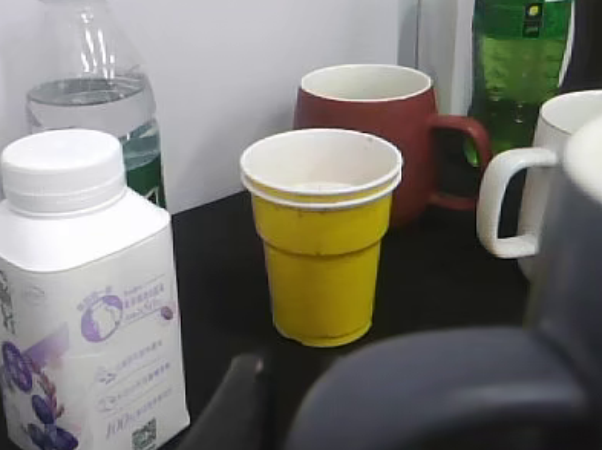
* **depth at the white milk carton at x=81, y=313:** 23.9 cm
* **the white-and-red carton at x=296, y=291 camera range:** no white-and-red carton in view
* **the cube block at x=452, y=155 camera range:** not in the image
